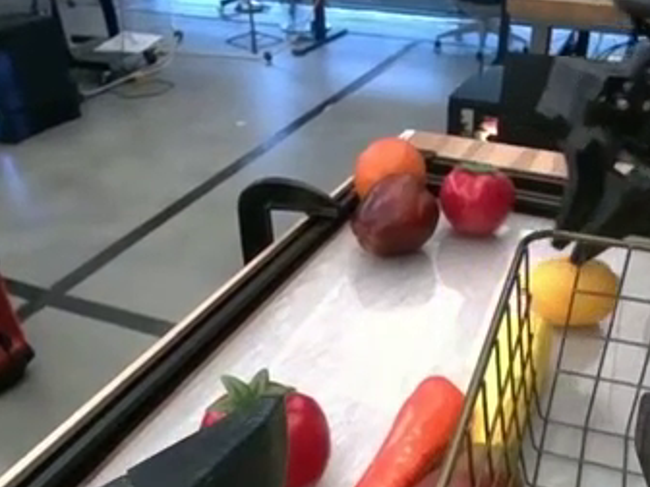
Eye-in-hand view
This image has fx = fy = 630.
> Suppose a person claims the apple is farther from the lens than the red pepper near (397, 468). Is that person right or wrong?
Right
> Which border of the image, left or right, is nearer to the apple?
Right
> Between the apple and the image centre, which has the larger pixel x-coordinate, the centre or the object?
The object
